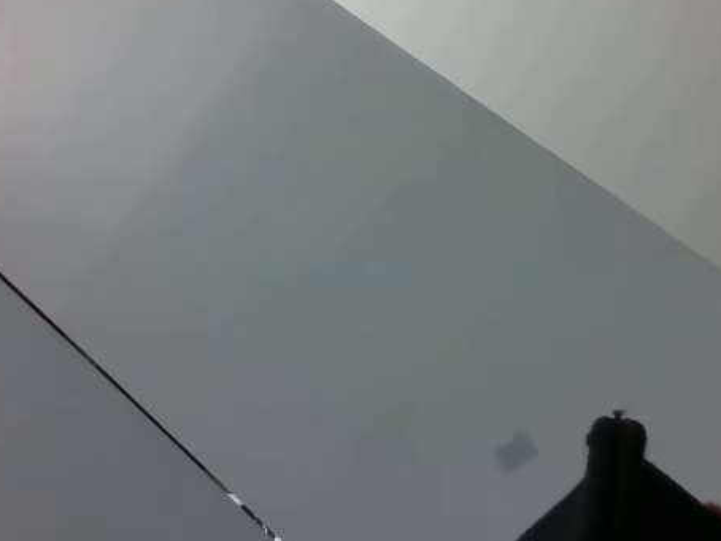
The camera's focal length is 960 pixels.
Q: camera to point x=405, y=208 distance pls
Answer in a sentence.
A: In this image, the depth of point x=405, y=208 is roughly 0.745 metres.
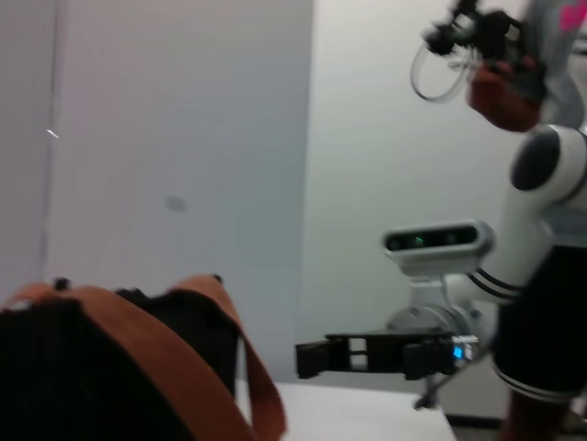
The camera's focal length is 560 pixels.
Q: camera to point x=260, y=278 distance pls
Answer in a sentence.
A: In this image, the depth of point x=260, y=278 is roughly 0.823 metres.
